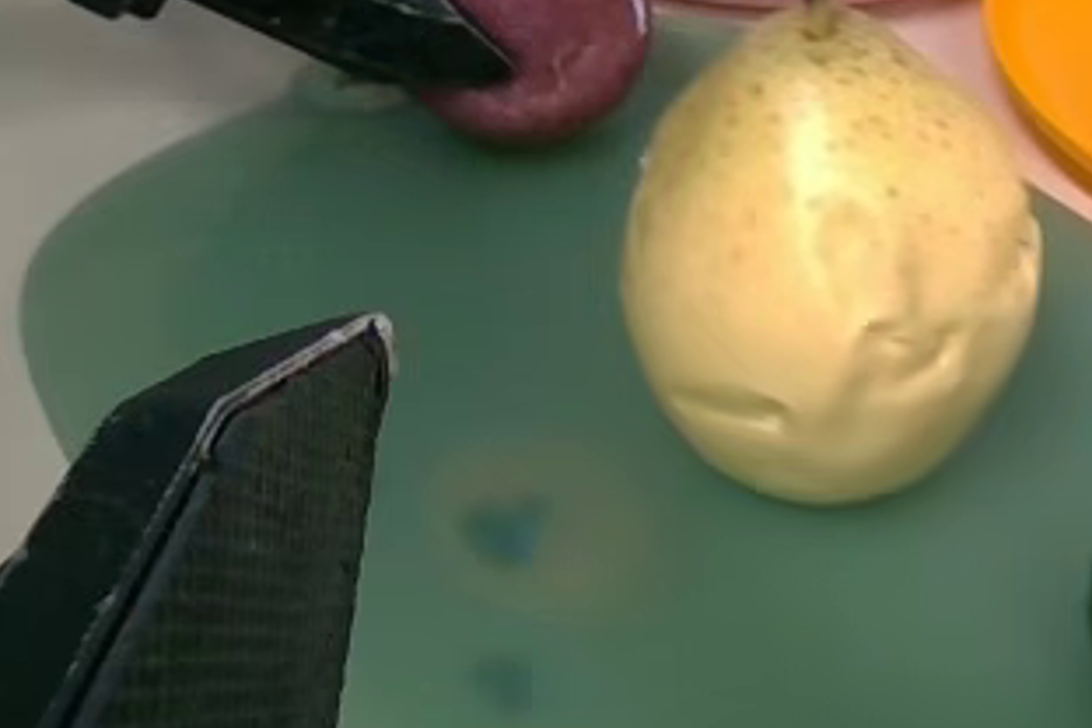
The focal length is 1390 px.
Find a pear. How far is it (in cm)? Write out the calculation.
Position in the image: (831, 243)
Opposite edges: (671, 418), (981, 109)
Size in the image = sqrt((981 - 671)^2 + (418 - 109)^2) = 438 px
Real size: about 7.2 cm
Depth = focal length * real size / size in the image = 1390 * 7.2 / 438 = 22.8 cm
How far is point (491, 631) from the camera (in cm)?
22.9
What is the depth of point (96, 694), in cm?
5.8
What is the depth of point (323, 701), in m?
0.084
